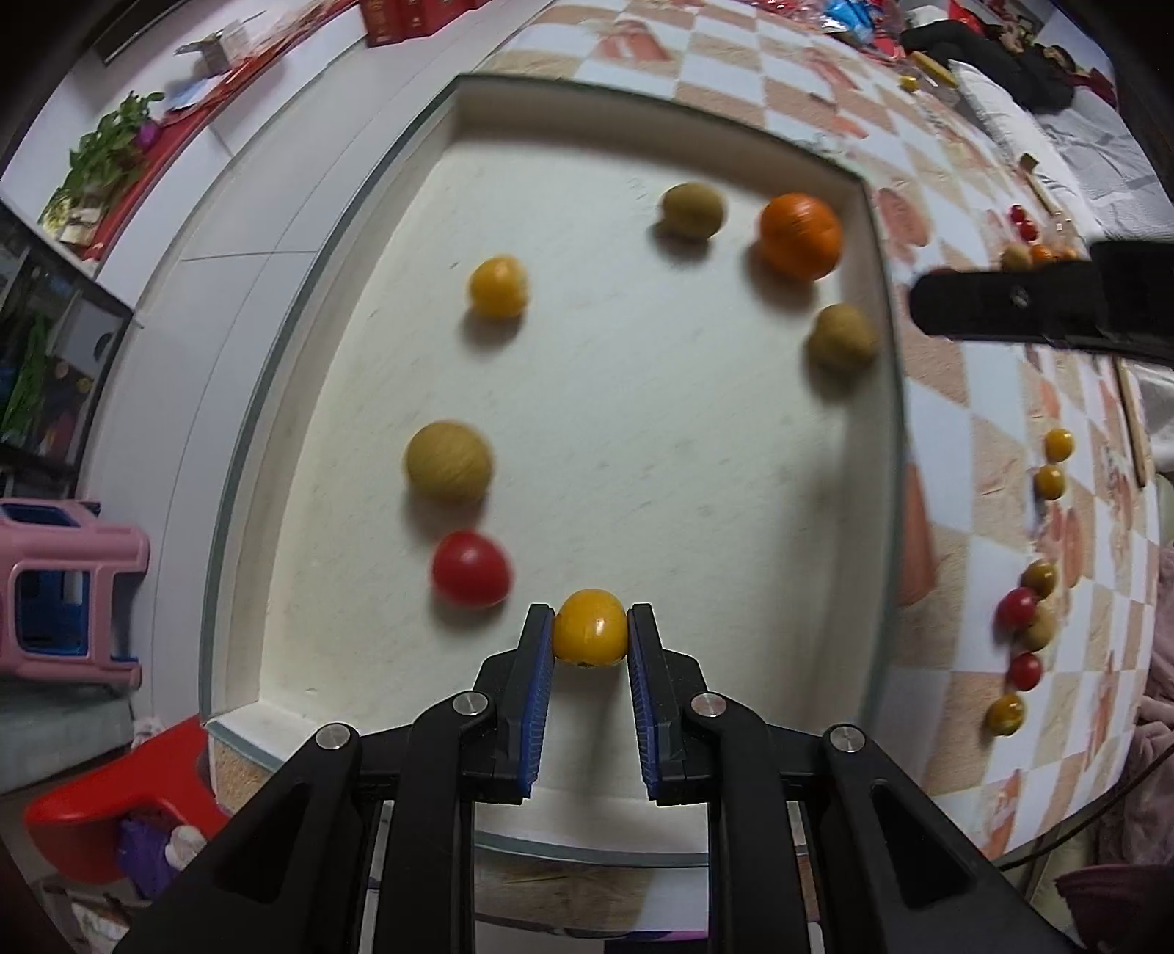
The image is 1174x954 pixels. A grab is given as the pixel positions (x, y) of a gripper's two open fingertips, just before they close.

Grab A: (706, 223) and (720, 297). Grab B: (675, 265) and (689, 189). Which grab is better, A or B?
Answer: B

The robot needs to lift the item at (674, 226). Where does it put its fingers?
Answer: [[663, 175], [707, 287]]

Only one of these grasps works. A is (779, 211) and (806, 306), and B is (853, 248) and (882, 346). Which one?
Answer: A

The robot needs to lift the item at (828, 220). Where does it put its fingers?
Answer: [[772, 196], [823, 327]]

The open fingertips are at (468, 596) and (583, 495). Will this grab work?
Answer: No

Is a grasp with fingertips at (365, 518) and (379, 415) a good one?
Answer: No

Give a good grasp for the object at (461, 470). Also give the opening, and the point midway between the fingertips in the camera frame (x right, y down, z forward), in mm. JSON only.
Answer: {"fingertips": [[401, 522], [509, 420]], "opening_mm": 48, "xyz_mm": [-43, -10, 139]}

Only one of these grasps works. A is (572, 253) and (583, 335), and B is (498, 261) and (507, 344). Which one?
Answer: B

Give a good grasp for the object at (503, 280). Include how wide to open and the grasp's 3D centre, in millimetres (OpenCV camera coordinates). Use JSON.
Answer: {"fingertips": [[442, 311], [557, 291]], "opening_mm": 42, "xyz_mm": [-33, -73, 150]}

